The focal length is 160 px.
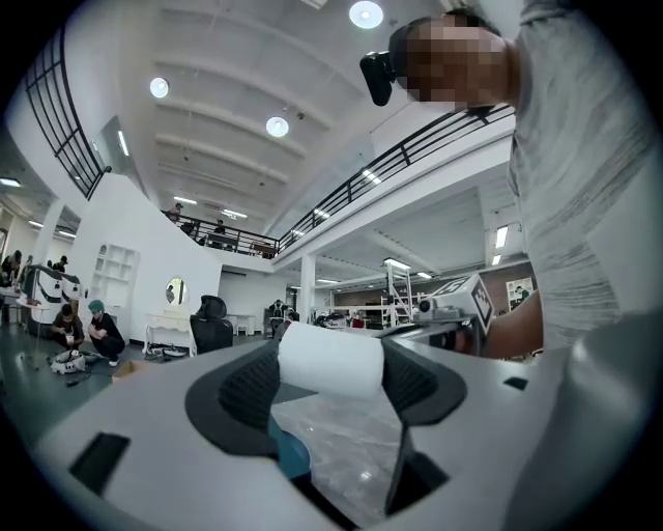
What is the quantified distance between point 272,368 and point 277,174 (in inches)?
226.36

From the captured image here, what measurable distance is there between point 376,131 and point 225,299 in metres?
6.342

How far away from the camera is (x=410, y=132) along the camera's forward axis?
205.6cm

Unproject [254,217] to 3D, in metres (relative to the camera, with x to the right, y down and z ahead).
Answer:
(-3.175, -1.945, 5.928)

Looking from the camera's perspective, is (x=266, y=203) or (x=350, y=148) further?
(x=266, y=203)

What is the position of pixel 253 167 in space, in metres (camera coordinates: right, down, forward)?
(-2.458, -3.058, 4.167)

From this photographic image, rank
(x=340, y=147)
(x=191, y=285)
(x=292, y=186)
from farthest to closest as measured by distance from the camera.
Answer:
1. (x=292, y=186)
2. (x=340, y=147)
3. (x=191, y=285)

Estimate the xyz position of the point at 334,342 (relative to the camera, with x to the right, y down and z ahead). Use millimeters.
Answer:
(2, 44, 82)

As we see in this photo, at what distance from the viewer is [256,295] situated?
5199mm

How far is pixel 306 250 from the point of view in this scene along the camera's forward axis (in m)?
3.601

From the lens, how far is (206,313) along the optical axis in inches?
40.29

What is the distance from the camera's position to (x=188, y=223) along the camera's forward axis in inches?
146.70

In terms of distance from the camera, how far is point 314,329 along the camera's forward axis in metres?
0.092

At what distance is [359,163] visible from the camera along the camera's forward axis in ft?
11.611

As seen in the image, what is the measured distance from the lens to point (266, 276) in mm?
5563

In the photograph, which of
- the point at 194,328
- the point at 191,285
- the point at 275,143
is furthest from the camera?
the point at 275,143

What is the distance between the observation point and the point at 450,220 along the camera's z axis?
238.8 centimetres

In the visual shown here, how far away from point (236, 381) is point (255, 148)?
555.2cm

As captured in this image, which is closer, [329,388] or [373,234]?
[329,388]

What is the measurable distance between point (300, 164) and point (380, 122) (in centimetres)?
277.2

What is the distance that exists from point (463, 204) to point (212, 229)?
6.326 meters

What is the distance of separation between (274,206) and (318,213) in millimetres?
2939

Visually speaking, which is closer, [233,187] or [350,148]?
[350,148]
